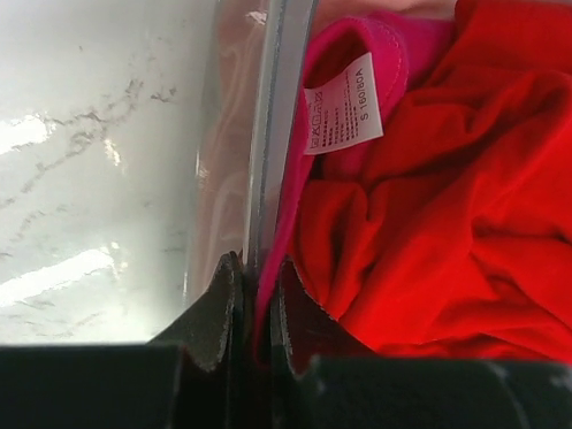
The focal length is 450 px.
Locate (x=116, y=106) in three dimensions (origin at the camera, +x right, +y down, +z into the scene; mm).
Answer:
(-74, -47, 193)

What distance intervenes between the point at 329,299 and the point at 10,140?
143 mm

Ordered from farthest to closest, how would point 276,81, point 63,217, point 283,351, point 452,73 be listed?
point 63,217 > point 452,73 > point 276,81 > point 283,351

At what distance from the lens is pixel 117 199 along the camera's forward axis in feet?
0.717

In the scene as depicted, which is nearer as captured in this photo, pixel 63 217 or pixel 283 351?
pixel 283 351

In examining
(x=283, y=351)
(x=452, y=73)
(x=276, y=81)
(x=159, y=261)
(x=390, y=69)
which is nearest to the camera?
(x=283, y=351)

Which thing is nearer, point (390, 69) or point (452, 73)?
point (390, 69)

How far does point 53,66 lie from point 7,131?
1.30 inches

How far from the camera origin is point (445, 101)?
0.579 feet

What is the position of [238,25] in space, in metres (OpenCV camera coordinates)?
(-0.020, -0.079, 0.186)

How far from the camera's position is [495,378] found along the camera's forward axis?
0.109ft

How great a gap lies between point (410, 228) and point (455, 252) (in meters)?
0.018

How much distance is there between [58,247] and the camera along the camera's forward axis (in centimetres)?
21.5

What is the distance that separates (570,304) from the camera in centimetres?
18.6

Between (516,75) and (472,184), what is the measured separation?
0.161 feet

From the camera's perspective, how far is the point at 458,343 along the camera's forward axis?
19.5 centimetres

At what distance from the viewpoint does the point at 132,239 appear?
23.6 cm

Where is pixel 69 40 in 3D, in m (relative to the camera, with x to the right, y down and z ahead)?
(-0.084, -0.067, 0.169)

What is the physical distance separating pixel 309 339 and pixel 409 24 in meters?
0.146

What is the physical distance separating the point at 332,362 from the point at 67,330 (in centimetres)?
25.4

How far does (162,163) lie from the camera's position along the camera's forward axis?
0.220 m

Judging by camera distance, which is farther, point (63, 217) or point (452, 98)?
point (63, 217)

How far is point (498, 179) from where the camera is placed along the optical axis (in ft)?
0.538
